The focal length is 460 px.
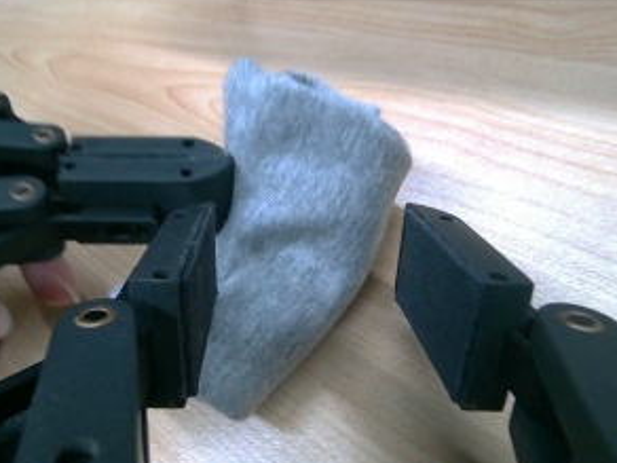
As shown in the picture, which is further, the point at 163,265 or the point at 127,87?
the point at 127,87

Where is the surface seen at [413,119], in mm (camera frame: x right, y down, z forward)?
(33, -35, 147)

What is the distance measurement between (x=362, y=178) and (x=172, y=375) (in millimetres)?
50

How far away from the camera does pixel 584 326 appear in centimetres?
6.7

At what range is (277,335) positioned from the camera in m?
0.093

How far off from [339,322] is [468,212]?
0.147ft

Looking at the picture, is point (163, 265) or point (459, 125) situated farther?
point (459, 125)

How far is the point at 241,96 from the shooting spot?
90 millimetres

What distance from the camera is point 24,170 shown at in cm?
10.3

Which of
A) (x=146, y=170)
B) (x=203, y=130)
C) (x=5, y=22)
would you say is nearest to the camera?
(x=146, y=170)

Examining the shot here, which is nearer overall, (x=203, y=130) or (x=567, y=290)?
(x=567, y=290)

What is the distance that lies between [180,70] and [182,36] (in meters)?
0.027

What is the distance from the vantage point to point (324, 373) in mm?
117

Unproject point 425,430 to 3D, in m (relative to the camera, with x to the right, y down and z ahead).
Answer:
(0.025, 0.044, 0.104)

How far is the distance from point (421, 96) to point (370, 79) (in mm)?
21

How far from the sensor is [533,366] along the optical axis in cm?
6.6

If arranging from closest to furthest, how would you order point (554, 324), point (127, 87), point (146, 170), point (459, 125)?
point (554, 324)
point (146, 170)
point (459, 125)
point (127, 87)

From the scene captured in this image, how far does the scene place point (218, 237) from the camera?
0.102m

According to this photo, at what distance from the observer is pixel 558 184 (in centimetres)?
12.1

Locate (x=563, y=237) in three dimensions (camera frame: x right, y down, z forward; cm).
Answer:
(6.0, 0.1, 11.4)

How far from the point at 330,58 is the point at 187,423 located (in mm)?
137

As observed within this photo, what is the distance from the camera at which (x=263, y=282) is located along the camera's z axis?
9.4 cm

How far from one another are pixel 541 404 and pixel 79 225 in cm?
8.7
